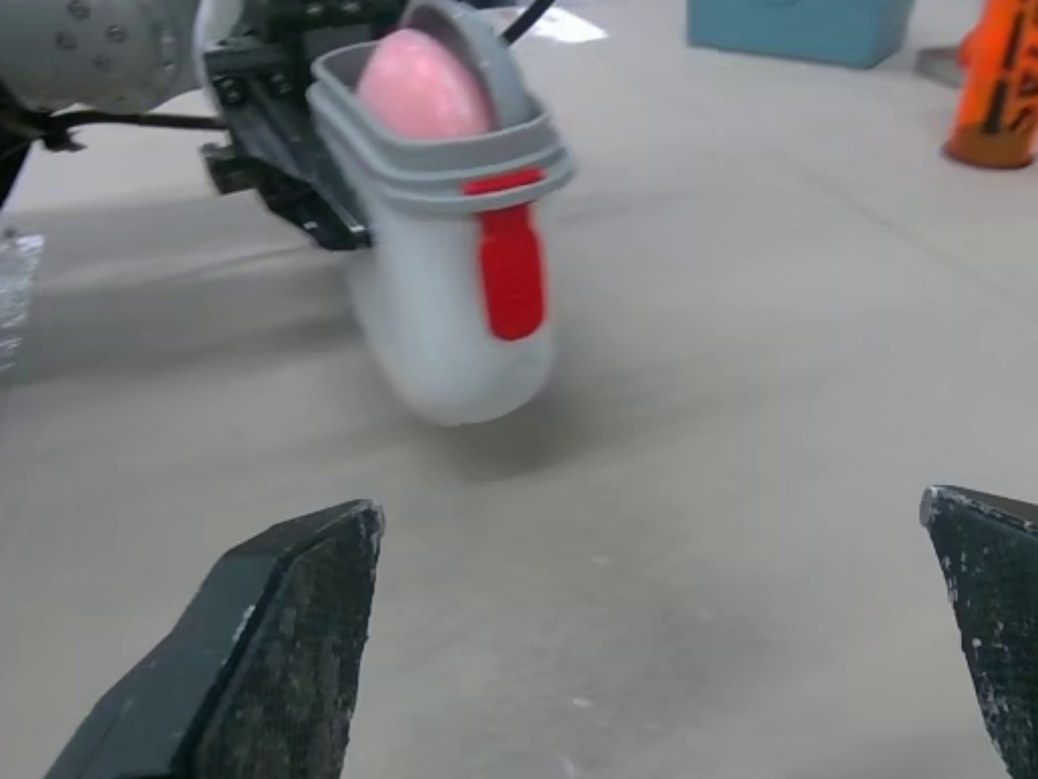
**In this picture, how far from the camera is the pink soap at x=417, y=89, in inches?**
approx. 6.7 inches

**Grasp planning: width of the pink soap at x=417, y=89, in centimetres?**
approx. 2.1 centimetres

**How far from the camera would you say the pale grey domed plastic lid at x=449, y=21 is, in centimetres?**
approx. 17.4 centimetres

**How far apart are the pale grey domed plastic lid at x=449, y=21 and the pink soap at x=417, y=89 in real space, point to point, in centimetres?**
approx. 1.9 centimetres

